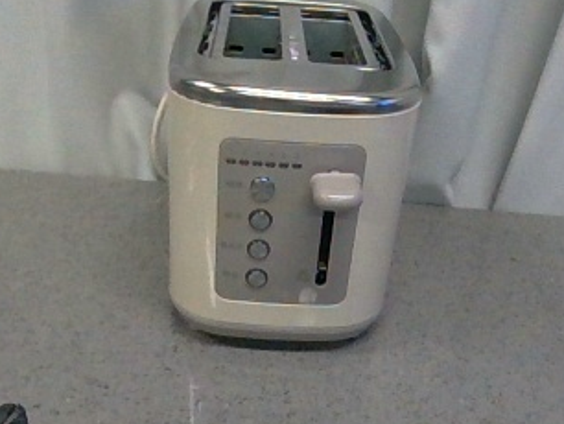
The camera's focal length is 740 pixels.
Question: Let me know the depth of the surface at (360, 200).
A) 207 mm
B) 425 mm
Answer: B) 425 mm

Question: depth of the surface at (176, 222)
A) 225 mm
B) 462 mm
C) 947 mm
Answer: B) 462 mm

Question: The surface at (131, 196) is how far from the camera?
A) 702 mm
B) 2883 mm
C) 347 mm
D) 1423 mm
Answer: A) 702 mm

